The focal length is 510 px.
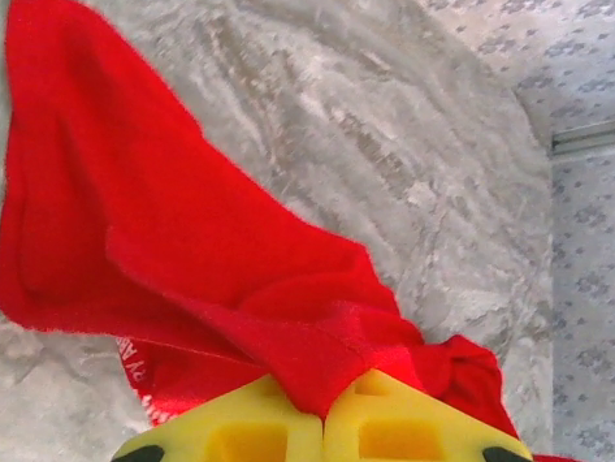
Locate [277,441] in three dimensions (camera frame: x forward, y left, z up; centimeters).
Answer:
(7.3, 0.4, -3.0)

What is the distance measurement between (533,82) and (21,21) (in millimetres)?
673

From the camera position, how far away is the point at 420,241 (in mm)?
558

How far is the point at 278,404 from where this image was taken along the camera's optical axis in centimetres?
7.7

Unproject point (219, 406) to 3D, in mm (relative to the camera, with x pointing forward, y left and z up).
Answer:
(76, 13, -25)

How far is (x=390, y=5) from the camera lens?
559mm

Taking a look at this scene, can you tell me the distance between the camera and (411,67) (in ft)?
1.885

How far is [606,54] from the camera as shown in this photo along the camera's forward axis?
0.643 m

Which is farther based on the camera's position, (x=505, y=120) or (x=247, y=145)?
(x=505, y=120)

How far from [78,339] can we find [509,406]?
548 mm

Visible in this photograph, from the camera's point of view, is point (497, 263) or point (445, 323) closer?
point (445, 323)

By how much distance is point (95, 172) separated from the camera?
0.304 metres

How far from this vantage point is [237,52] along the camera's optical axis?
16.13 inches

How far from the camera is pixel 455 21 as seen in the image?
61.8 cm

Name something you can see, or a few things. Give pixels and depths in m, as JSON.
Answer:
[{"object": "red t-shirt", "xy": [154, 242], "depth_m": 0.322}]

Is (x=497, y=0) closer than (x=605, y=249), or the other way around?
(x=497, y=0)

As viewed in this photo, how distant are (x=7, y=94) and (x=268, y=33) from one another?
8.61 inches

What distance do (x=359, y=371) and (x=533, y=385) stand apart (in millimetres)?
720
